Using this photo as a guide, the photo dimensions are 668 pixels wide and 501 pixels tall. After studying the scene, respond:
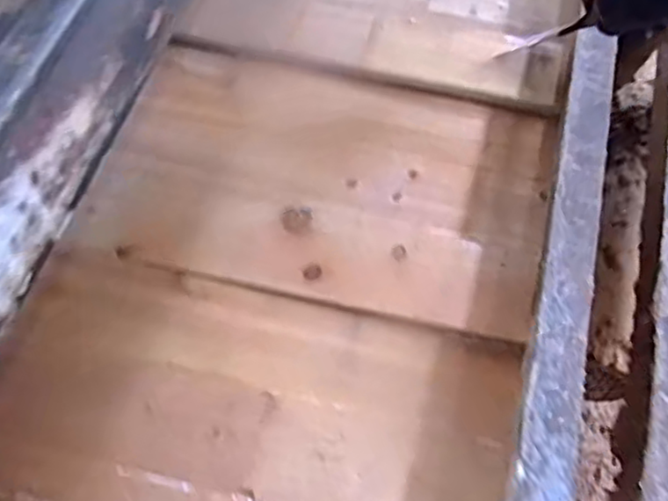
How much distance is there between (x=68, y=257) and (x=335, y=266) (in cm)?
21.1

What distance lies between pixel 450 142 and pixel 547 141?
0.294 feet

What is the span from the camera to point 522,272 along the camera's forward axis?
531 millimetres

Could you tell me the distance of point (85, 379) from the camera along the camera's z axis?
1.729 ft

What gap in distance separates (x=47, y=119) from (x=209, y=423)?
0.228 m

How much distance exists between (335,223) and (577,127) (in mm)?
222

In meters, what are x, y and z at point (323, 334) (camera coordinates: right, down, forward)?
(-0.005, 0.063, 0.526)

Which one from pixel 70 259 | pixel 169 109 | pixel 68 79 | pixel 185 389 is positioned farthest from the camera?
pixel 169 109

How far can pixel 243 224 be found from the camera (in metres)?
0.581

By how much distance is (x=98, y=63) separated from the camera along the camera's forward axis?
49.0 centimetres

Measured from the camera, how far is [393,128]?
2.065 ft

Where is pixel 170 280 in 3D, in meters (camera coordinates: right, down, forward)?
(-0.124, 0.024, 0.563)

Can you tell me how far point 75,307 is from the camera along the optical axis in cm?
55.4

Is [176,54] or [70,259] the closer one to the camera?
[70,259]

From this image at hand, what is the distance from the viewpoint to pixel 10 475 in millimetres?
501

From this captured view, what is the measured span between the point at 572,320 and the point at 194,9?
0.470m

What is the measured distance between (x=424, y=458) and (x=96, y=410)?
0.237 metres

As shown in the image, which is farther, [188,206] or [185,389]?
[188,206]

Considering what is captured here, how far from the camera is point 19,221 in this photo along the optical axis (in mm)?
451

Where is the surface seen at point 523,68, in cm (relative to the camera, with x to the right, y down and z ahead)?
(18.3, -17.4, 63.7)

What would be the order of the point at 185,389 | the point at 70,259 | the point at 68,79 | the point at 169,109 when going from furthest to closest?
the point at 169,109, the point at 70,259, the point at 185,389, the point at 68,79

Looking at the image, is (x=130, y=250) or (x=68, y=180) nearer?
(x=68, y=180)

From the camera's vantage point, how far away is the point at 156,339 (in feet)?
1.766
